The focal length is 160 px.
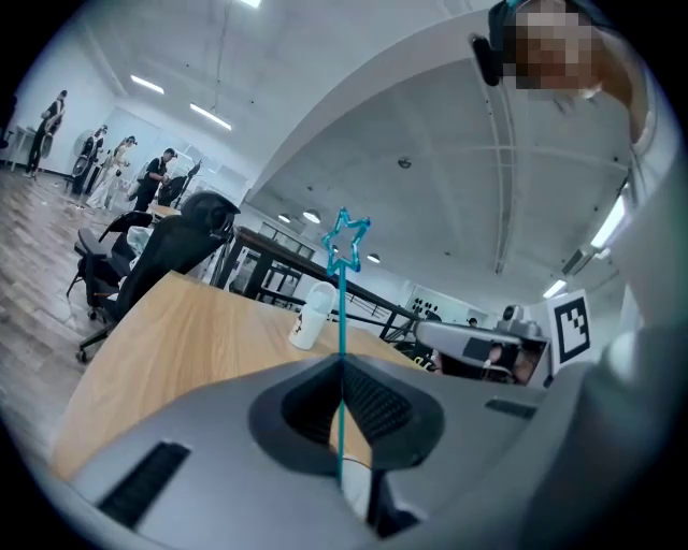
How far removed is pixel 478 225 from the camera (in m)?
2.95

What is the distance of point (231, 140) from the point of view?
2934 mm

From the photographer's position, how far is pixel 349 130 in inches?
91.18

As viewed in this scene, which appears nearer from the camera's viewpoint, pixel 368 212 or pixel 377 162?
pixel 377 162

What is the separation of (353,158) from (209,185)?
3.61 metres

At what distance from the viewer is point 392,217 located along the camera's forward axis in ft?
14.62

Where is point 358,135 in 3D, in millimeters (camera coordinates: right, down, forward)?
(286, -2453, 2377)

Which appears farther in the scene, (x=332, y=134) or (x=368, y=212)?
(x=368, y=212)

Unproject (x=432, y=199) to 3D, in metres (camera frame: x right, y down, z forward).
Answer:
(1.955, -1.602, 3.074)

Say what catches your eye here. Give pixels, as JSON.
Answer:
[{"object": "star stick", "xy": [344, 313]}]

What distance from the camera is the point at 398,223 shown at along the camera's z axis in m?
4.64

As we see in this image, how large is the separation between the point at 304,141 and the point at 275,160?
90.0 cm

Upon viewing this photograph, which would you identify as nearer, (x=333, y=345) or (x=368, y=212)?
(x=333, y=345)

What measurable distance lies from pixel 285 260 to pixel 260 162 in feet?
15.33

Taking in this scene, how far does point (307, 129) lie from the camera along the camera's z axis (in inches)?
49.81

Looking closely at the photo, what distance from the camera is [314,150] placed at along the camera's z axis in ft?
10.24

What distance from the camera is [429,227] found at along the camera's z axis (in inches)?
159.88

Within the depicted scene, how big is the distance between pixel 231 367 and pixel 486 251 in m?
5.42
